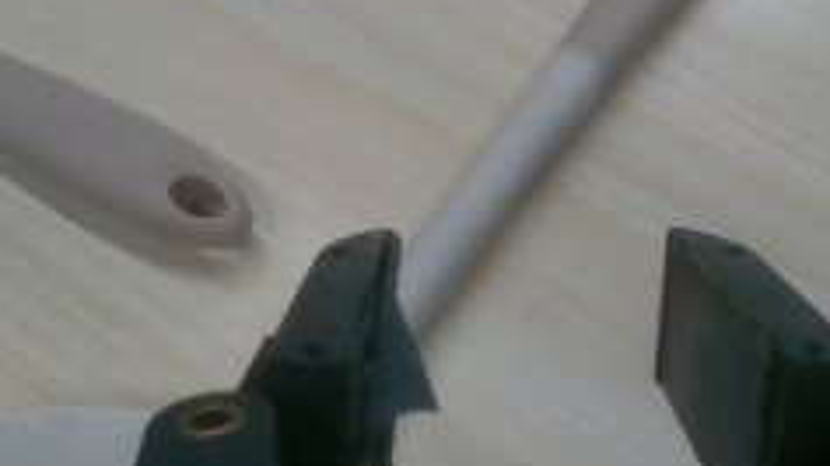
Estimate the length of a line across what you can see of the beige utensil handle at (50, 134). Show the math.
Real span ~ 2.1 cm
Opposite edges: (35, 167), (74, 85)
Apparent span = sqrt((74 - 35)**2 + (167 - 85)**2) = 91 px
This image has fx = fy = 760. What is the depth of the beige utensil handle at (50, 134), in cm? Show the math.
Depth = focal length * real span / apparent span = 760 * 2.1 / 91 = 17.5 cm
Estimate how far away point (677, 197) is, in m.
0.18
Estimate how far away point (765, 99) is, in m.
0.20
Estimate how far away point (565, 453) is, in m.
0.16
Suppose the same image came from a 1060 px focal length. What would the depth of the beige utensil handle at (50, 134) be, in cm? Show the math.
Depth = focal length * real span / apparent span = 1060 * 2.1 / 91 = 24.5 cm
